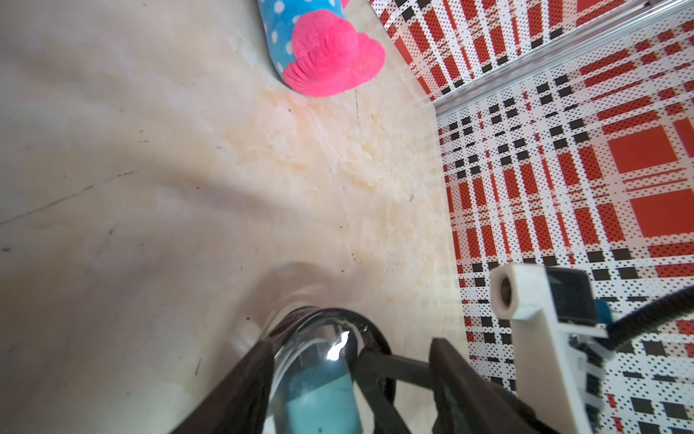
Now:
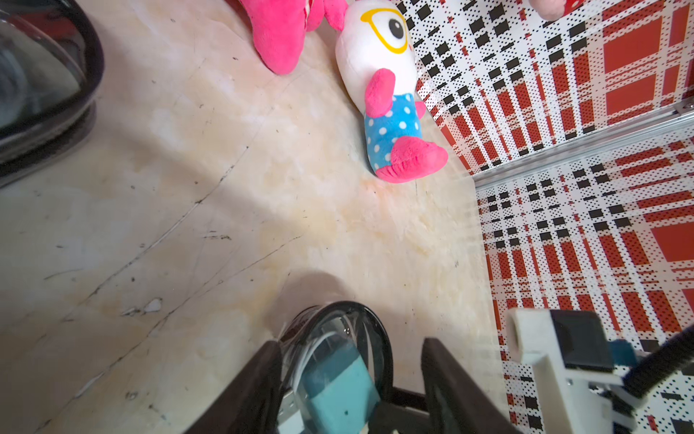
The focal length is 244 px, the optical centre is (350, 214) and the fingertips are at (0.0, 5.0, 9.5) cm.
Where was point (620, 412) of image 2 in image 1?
[593, 364]
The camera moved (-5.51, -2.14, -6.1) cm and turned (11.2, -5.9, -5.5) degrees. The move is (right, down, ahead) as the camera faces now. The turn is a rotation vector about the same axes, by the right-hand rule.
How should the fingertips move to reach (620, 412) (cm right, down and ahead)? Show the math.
Match in image 1: (593, 364)
Lens distortion: small
Without the rotation = (593, 364) rotated by (-11.2, 5.9, 5.5) degrees = (680, 502)
Parallax in y = 502 - 412 = 90 px
Pixels from centre = 502 - 214 = 288 px
Depth = (focal length * move down - pixels from centre * move ahead) / parallax = (244 * (-2.14) - 288 * (-6.1)) / 90 = (-522.16 - (-1756.8)) / 90 = 1234.64 / 90 = 13.7 cm
Right of the camera: about 15.2 cm
Down from the camera: about 10.4 cm
From the fingertips = (right, down, depth) - fingertips = (15.2, 10.4, 13.7) - (0.0, 5.0, 9.5) = (15.2, 5.4, 4.2) cm
Between the fingers? no
